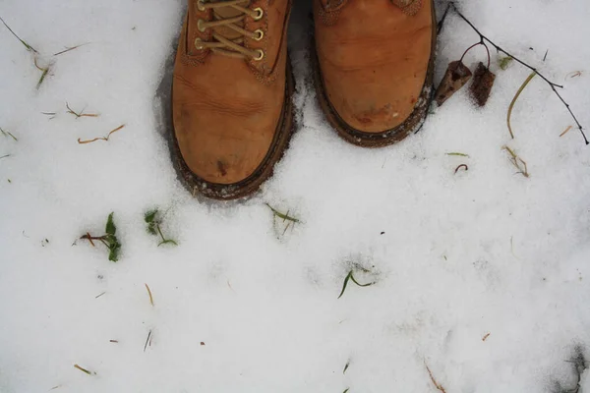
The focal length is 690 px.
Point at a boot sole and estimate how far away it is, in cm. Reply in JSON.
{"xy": [261, 170], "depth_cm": 63.1}
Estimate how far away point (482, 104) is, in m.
0.65
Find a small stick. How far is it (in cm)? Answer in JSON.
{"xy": [101, 138], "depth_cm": 66.7}
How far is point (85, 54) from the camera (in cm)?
66.9
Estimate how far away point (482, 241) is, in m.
0.65
